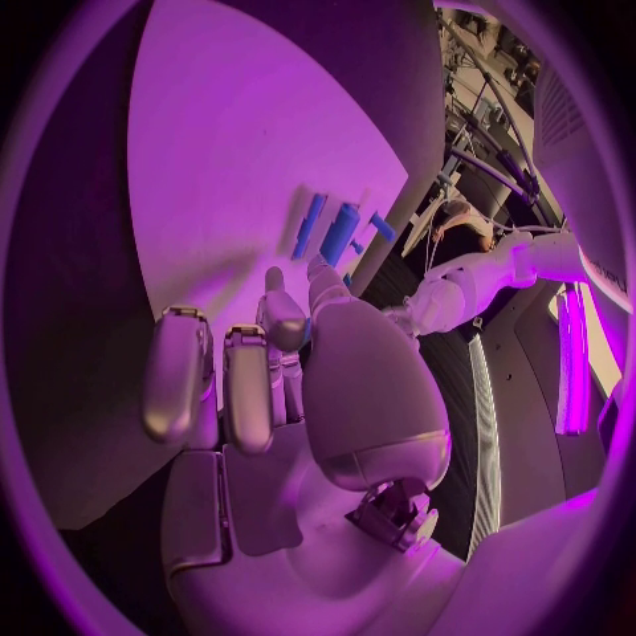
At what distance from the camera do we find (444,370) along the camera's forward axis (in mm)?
1685

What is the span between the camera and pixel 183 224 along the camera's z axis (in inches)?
2.91

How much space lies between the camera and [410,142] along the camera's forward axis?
7.81 inches

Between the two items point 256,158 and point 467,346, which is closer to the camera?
point 256,158

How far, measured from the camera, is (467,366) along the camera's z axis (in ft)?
6.515

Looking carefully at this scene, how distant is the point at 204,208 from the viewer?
0.078m

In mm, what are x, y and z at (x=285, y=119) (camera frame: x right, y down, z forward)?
(-15, -88, 76)

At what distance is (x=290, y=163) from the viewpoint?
0.100m

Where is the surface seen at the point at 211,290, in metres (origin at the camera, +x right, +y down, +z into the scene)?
(-0.075, -0.016, 0.120)

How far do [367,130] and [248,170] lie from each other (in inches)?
4.71

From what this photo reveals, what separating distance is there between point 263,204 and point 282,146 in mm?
33

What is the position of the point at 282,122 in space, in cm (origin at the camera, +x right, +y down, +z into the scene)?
(-1.7, -8.7, 7.6)

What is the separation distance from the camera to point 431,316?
307 mm

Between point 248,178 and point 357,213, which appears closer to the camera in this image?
point 248,178

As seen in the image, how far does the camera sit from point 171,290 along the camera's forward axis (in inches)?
3.57

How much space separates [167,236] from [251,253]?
65mm

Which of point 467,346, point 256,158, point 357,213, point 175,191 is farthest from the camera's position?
point 467,346

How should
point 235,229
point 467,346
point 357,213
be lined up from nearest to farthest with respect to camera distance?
point 235,229 < point 357,213 < point 467,346

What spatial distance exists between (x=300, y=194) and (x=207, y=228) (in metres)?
0.073

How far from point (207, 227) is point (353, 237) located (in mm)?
206

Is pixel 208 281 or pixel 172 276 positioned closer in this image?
pixel 172 276

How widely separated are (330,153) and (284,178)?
0.045 metres

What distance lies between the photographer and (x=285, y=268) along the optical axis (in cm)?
18.3
